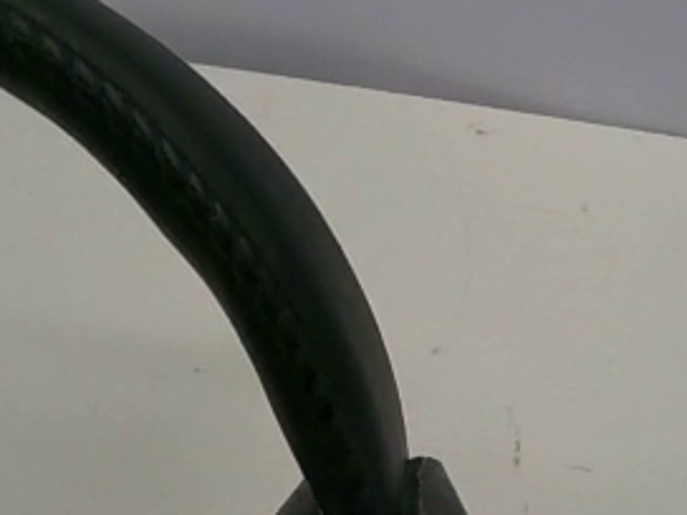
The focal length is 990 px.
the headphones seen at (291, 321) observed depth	0.11 m
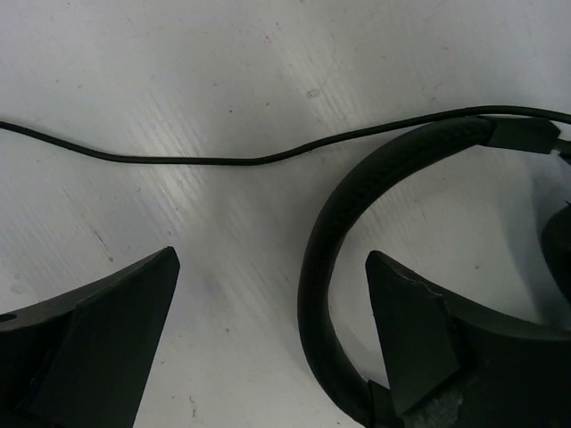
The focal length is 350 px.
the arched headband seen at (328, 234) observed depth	0.14 m
